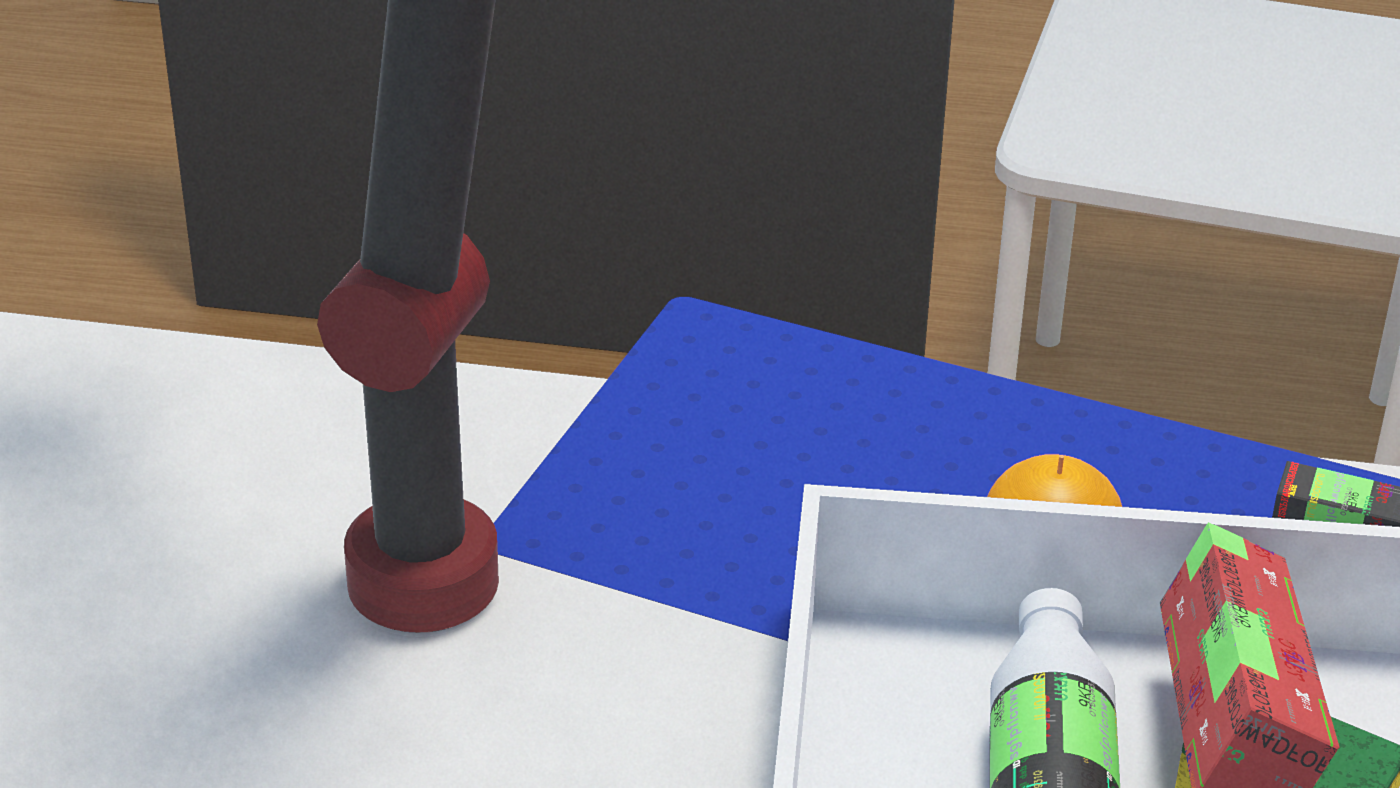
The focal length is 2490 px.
- how far is it the bottle located at (1053,703) to the box located at (1244,669)
(Unit: m) No need to be exact. Return JSON.
- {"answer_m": 0.10}
- Between the box located at (1244,669) and the surface at (615,129), how much farther out is the latter in m? No need to be exact. Return JSON.
- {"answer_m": 1.65}
- For this image, is the bottle located at (1053,703) less than 2m away from the camera? Return JSON.
- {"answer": true}
